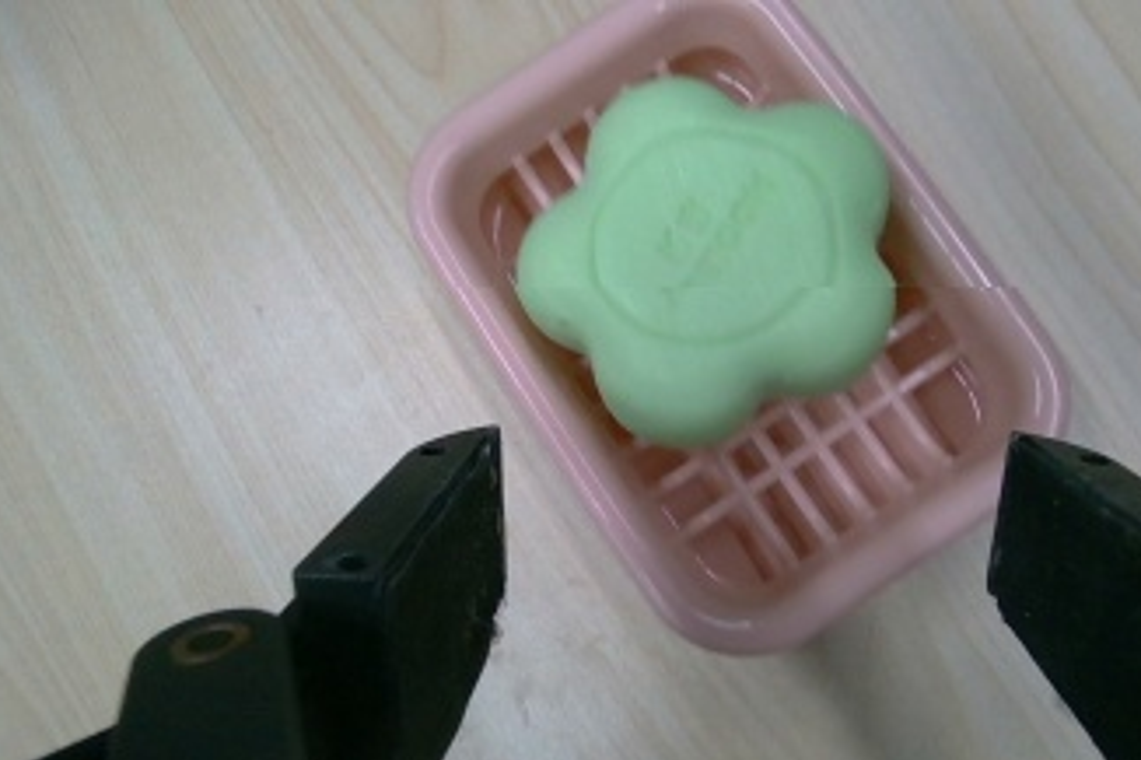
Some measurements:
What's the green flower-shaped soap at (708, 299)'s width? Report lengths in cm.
approximately 5.6 centimeters
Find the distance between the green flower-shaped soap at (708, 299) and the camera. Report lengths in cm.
approximately 12.0 centimeters
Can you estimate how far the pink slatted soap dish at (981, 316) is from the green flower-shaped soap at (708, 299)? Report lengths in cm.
approximately 5.5 centimeters
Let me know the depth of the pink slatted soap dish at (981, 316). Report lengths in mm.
approximately 140 millimeters
